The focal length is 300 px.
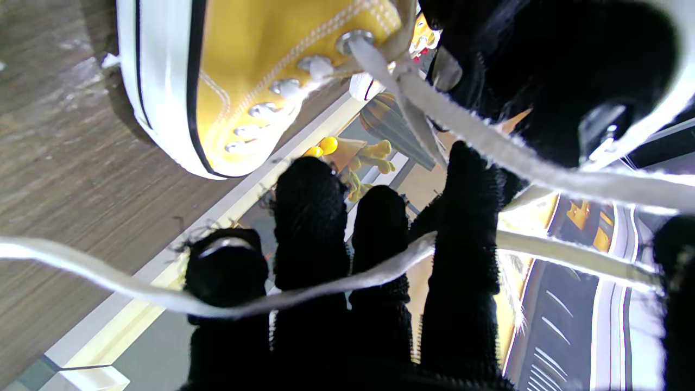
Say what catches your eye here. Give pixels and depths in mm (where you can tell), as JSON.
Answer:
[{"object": "strand", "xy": [349, 283]}, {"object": "shoe", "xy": [261, 76], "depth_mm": 103}]

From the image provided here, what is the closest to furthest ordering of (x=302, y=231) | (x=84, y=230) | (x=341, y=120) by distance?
(x=302, y=231)
(x=84, y=230)
(x=341, y=120)

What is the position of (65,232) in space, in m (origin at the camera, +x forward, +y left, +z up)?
(0.173, 0.165, -0.019)

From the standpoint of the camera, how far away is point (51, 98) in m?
0.099

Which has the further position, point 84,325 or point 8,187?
point 84,325

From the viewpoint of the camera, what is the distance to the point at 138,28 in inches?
3.76

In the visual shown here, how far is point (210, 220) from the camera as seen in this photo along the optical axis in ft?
1.359

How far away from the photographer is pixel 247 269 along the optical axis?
80mm

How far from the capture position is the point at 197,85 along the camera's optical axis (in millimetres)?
104

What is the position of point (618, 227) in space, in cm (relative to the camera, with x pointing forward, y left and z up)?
(75.9, -70.8, -7.1)

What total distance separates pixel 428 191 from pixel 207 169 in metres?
0.452

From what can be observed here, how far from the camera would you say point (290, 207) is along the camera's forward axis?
0.284 feet

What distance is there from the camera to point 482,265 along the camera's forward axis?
8.5cm

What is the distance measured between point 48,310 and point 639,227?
118.6 cm

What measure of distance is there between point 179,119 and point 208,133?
0.012 metres

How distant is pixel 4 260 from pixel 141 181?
0.257 feet

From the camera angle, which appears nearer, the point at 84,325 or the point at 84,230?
the point at 84,230

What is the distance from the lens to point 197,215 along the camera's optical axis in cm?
39.4
